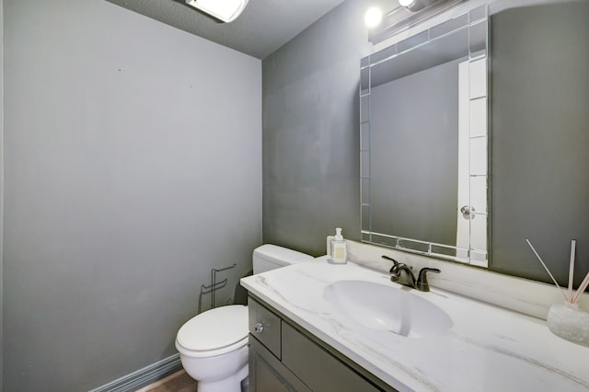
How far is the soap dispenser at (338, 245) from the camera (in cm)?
124.2
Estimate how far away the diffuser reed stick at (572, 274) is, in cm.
67.5
